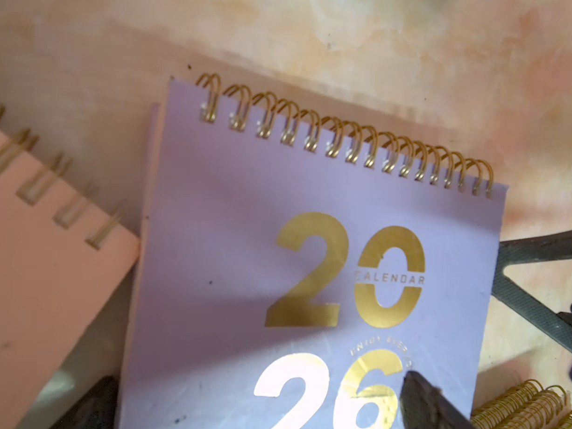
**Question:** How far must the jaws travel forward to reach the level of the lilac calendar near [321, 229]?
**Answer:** The lilac calendar near [321, 229]: 0.029 meters.

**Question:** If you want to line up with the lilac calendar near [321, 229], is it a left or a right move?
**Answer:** For the lilac calendar near [321, 229], it's right.

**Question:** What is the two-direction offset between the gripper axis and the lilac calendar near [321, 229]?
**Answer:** It's 0.022 meters right and 0.035 meters up in the gripper's frame.

